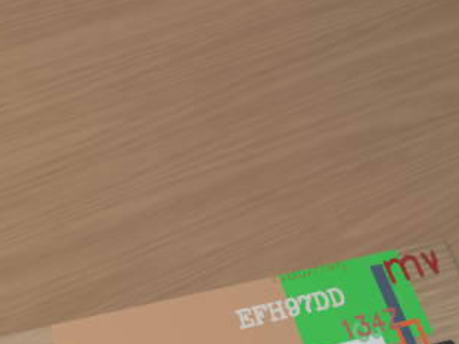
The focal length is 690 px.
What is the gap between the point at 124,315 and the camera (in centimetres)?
31.0

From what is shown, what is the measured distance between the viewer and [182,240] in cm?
33.6

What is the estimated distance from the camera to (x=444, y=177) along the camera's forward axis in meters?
0.385

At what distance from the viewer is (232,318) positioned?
0.319 metres

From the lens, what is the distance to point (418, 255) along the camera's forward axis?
1.165ft

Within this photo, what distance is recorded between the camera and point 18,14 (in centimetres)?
38.6

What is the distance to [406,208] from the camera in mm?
370

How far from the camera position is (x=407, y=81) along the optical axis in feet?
1.364

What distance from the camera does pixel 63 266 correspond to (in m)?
0.317
